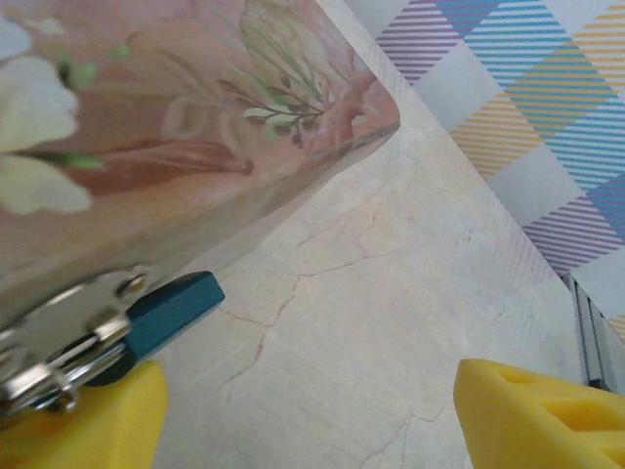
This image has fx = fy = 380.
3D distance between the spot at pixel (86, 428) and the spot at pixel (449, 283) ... 261 millimeters
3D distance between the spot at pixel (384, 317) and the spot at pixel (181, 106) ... 174 millimeters
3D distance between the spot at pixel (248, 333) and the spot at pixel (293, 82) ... 98 millimeters
